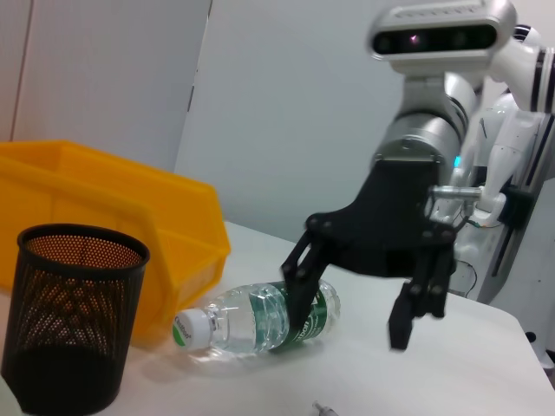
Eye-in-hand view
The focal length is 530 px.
Quick one: depth of the surface at [26, 48], in cm? Just the number. 51.7
Is the distance from the camera to the surface at [51, 354] smaller than the distance from the camera to the surface at [172, 154]? Answer yes or no. yes
Can you tell me whether the surface at [134, 279] or the surface at [276, 390] is closer to the camera? surface at [134, 279]
For this photo, is the surface at [161, 252] or the surface at [537, 193] closer to the camera? surface at [161, 252]
how far between the surface at [276, 390] and the surface at [161, 252]
(in cm) Just the number. 14.6
